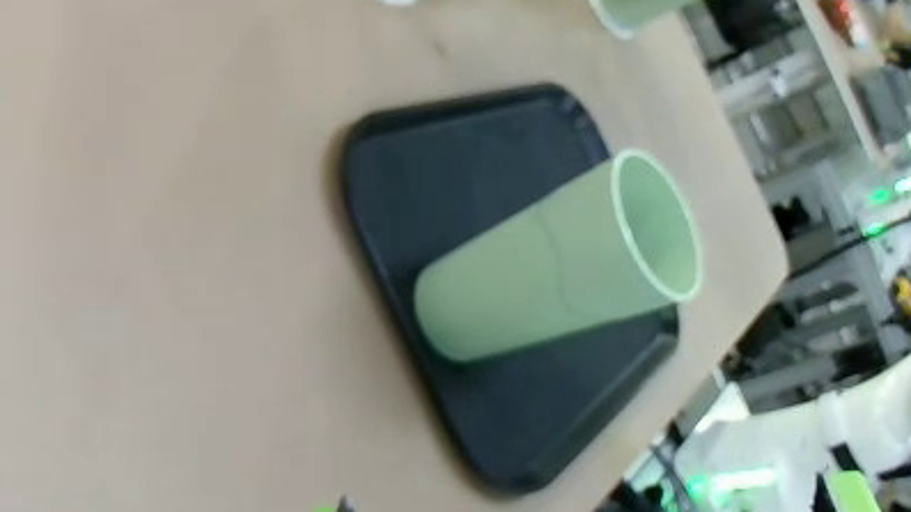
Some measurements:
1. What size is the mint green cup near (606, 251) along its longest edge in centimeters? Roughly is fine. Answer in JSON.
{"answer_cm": 17}
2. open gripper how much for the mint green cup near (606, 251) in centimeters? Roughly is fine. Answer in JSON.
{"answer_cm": 7}
